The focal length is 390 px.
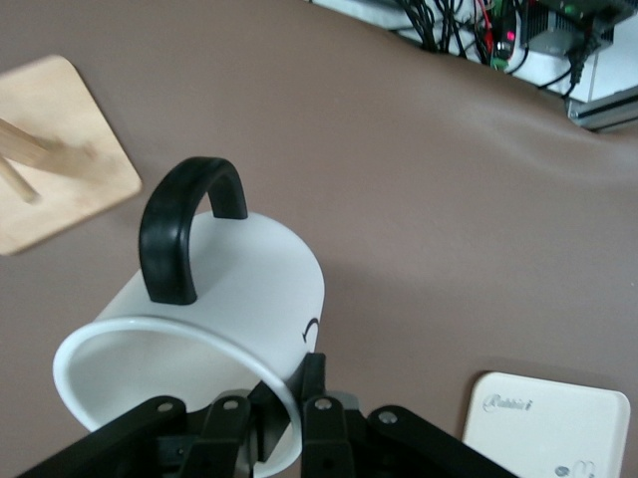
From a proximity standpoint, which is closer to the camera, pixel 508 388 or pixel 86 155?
pixel 86 155

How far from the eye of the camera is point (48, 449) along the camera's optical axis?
1.363 feet

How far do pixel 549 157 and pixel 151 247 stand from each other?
640 mm

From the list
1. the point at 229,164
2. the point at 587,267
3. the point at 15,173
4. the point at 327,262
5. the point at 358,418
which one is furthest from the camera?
the point at 587,267

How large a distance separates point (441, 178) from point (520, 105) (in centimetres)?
18.1

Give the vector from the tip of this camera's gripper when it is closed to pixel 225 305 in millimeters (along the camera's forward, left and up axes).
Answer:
(-32, 23, 41)

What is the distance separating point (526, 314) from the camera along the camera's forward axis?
586 millimetres

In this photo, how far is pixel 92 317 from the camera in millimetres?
427

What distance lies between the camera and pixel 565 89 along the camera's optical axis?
60.2cm

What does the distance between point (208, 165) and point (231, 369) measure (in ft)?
0.377

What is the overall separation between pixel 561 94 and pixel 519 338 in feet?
1.267

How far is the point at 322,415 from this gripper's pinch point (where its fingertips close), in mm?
55

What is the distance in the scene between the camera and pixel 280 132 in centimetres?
48.2

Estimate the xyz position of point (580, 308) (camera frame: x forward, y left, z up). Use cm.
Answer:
(61.5, -41.5, -10.4)

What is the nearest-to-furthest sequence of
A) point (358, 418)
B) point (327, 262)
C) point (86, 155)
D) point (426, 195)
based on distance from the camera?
1. point (358, 418)
2. point (86, 155)
3. point (327, 262)
4. point (426, 195)

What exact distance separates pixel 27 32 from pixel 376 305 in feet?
1.657

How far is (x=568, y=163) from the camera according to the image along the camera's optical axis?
0.605 m

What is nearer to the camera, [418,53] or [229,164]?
[229,164]

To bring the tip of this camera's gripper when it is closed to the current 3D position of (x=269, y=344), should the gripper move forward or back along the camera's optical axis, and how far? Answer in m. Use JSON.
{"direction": "back", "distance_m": 0.033}

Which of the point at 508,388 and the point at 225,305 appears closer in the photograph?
the point at 225,305

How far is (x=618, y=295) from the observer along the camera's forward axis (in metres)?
0.636

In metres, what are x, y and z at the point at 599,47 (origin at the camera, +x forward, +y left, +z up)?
(0.578, -0.418, 0.296)

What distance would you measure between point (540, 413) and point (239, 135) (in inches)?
23.68

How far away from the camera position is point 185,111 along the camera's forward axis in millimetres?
452

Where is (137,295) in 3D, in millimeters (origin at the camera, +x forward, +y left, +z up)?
(131, 63, -18)

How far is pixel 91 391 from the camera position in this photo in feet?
0.520

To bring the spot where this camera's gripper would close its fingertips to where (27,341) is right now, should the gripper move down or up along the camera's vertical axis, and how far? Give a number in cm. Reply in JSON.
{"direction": "down", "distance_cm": 4.3}
